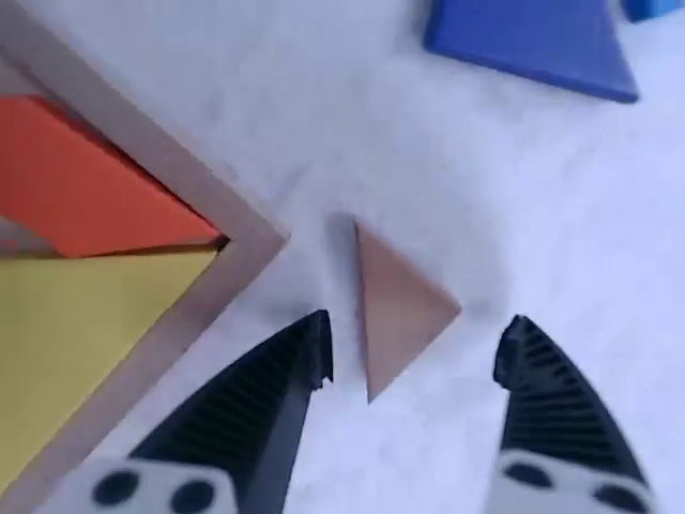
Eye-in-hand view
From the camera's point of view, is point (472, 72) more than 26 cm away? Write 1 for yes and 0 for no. 0
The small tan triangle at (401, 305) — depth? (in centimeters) About 12.3 cm.
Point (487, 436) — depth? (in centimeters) About 13.8 cm.
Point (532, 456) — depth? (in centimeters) About 7.9 cm.
